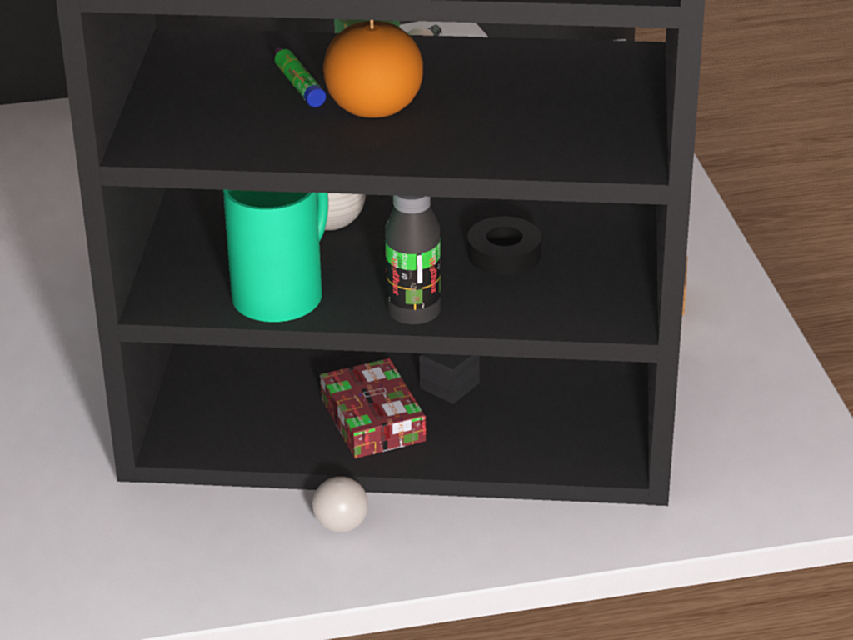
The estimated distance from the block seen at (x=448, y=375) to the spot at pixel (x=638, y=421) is 0.18 meters.
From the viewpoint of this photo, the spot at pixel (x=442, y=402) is 1.90 meters away.
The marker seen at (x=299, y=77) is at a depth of 1.74 meters.
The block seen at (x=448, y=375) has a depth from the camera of 1.88 meters.
